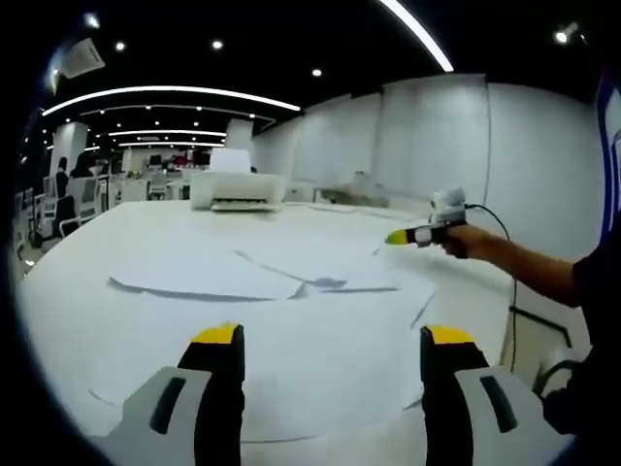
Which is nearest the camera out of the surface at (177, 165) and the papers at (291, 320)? papers at (291, 320)
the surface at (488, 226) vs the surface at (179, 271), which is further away surface at (488, 226)
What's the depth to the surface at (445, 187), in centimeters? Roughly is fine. 209
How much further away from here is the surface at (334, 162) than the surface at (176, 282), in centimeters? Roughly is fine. 336
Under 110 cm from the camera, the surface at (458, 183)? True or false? False.
